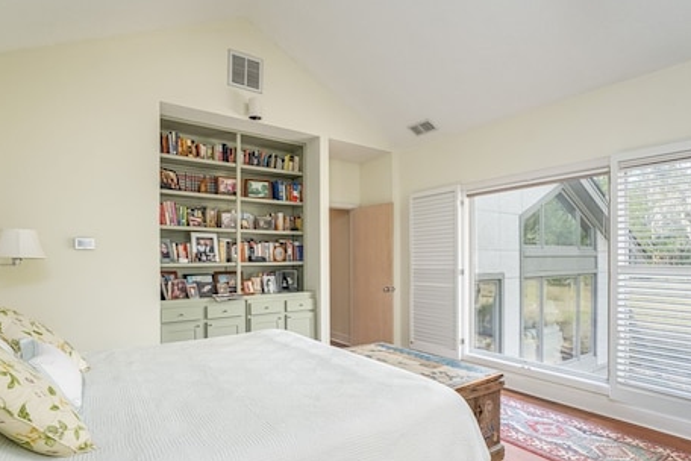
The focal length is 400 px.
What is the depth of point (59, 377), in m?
1.575
